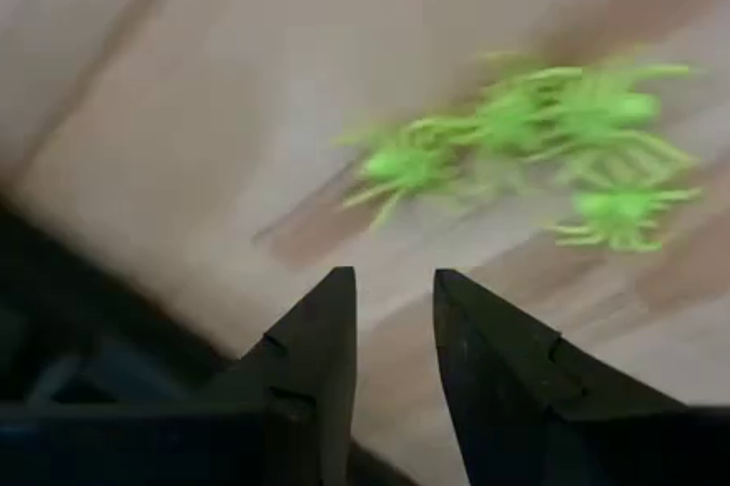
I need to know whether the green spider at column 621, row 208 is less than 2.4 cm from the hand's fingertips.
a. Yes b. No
b
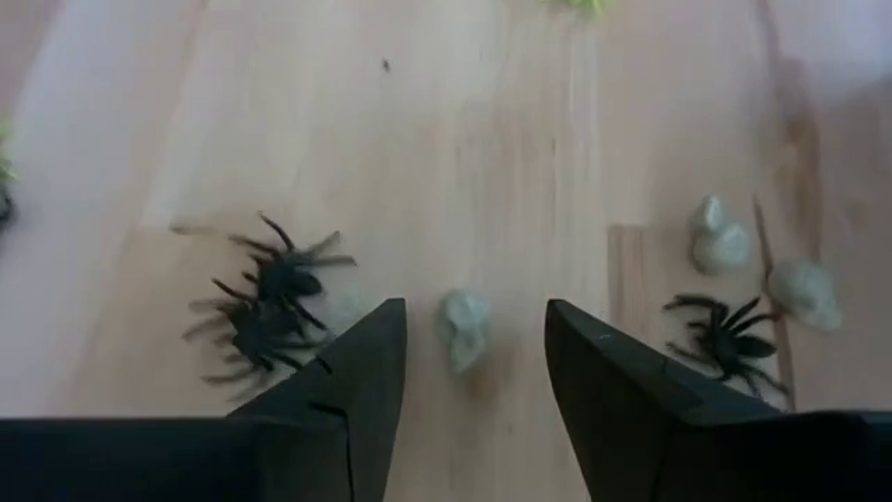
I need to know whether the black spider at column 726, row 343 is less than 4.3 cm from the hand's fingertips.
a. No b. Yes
a
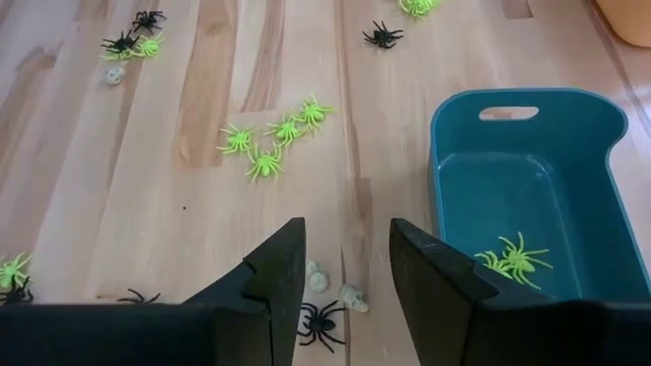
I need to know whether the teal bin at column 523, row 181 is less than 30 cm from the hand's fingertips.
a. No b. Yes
b
